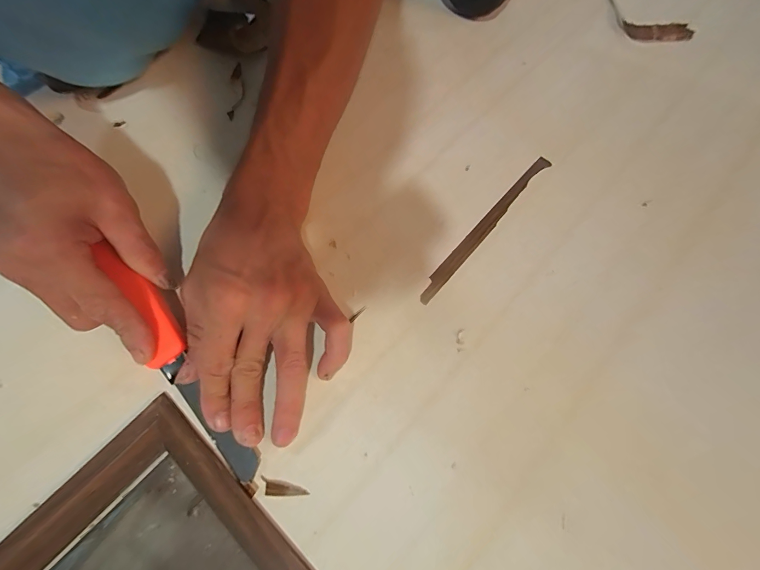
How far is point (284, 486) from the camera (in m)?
0.207
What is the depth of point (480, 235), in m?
0.279
